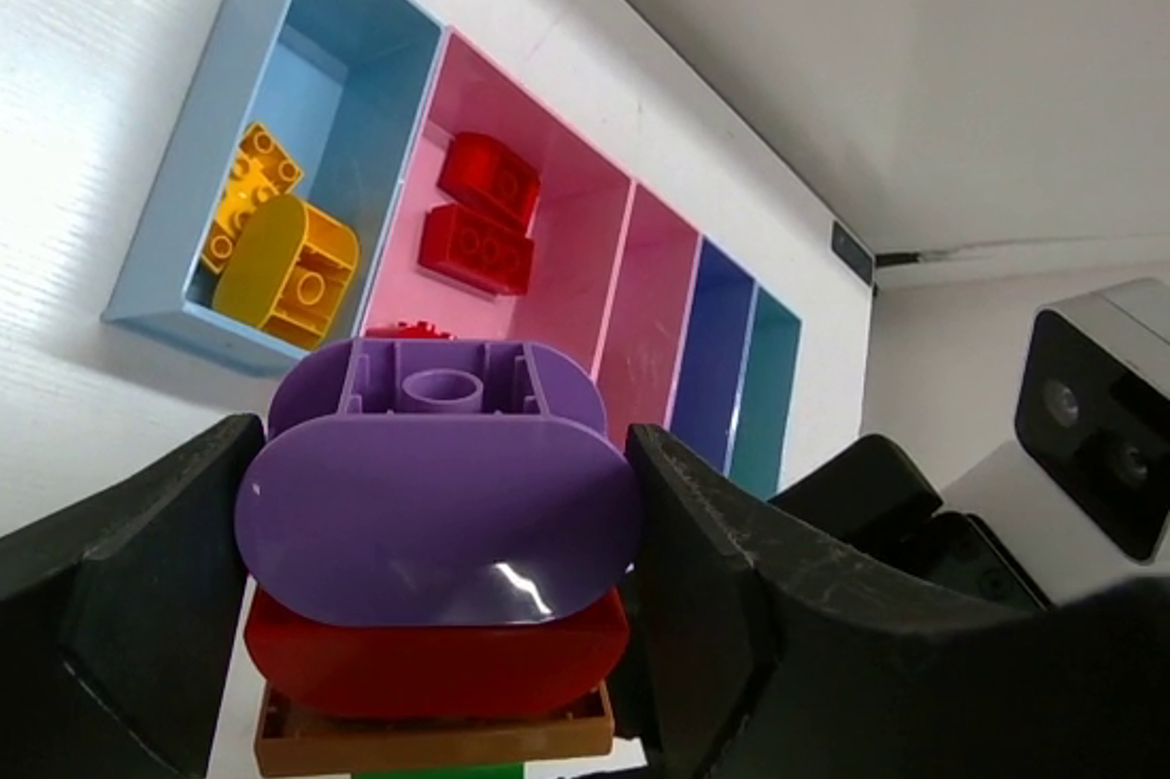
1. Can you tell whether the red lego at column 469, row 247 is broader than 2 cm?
yes
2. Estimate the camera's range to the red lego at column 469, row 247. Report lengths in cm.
44.7 cm
